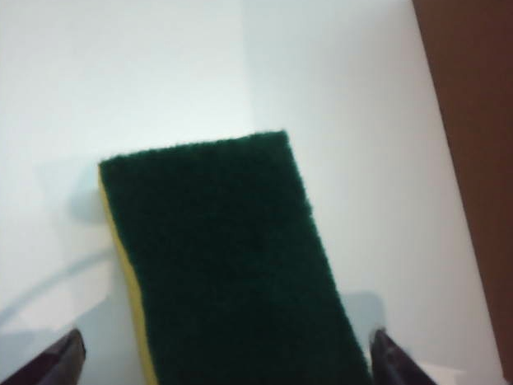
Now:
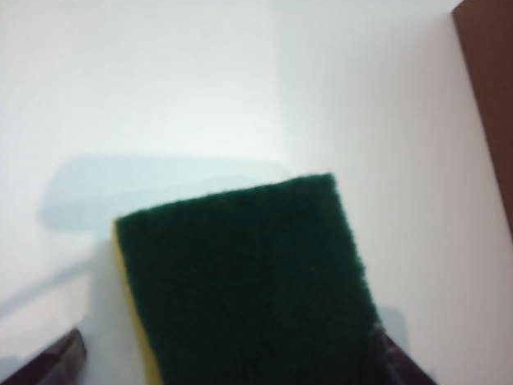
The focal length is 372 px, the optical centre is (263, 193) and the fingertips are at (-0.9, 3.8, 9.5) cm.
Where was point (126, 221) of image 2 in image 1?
[108, 164]
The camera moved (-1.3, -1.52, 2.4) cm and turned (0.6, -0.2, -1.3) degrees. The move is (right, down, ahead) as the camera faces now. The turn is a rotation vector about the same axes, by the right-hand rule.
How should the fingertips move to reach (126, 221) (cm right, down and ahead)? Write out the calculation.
Match in image 1: (108, 164)
Lens distortion: small
Without the rotation = (108, 164) rotated by (-0.6, 0.2, 1.3) degrees = (110, 164)
Parallax in y = 164 - 221 = -57 px
Pixels from centre = 164 - 193 = -29 px
Depth = (focal length * move down - pixels from centre * move ahead) / parallax = (372 * (-1.52) - (-29) * 2.4) / (-57) = (-565.44 - (-69.6)) / (-57) = -495.84 / (-57) = 8.7 cm
Right of the camera = (x - centre x) * depth / focal length = (126 - 263) * 8.7 / 372 = -3.2 cm
Down from the camera = (y - centre y) * depth / focal length = (221 - 193) * 8.7 / 372 = 0.7 cm
From the fingertips = (right, down, depth) - fingertips = (-3.2, 0.7, 8.7) - (-0.9, 3.8, 9.5) = (-2.3, -3.1, -0.8) cm
Would the fingertips close on that exact spot? no
